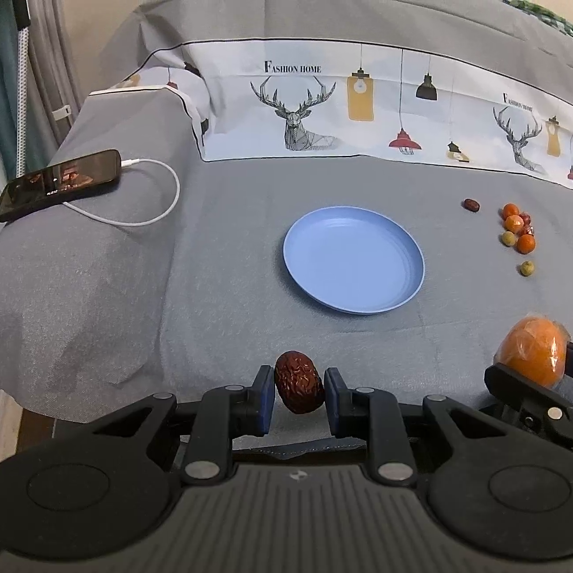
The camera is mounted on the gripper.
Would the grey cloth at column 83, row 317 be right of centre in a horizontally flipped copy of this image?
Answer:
yes
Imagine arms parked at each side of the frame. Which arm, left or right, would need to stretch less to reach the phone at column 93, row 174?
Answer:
left
